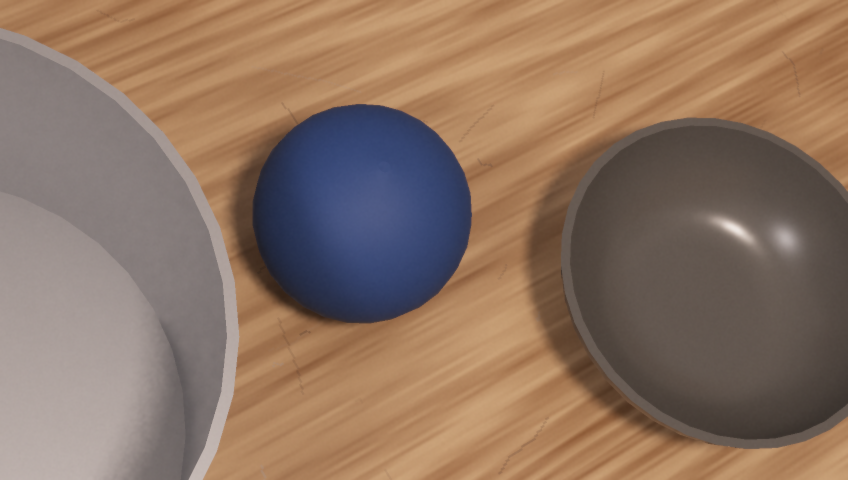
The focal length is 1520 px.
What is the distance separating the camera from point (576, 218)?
0.48m

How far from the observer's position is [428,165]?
0.44 metres

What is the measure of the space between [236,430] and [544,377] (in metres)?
0.10

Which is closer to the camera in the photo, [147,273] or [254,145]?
[147,273]

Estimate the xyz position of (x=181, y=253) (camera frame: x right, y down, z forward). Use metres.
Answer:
(-0.066, 0.004, 0.414)

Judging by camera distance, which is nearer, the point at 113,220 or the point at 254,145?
the point at 113,220

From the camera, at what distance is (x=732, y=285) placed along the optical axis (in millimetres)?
516

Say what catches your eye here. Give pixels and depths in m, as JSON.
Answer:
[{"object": "bowl", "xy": [713, 282], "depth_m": 0.515}]

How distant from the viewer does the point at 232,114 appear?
19.80 inches

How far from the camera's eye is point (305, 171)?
435 millimetres

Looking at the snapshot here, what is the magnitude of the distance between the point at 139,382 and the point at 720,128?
207 millimetres

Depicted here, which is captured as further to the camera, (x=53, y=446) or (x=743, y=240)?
(x=743, y=240)

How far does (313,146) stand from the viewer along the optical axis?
43.8 cm

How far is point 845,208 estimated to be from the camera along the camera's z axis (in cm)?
50.6

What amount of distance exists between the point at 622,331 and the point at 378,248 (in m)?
0.11

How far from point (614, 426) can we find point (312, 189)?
0.13 meters

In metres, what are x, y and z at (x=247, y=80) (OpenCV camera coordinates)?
(-0.059, -0.053, 0.509)

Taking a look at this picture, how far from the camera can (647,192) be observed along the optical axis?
51.3cm
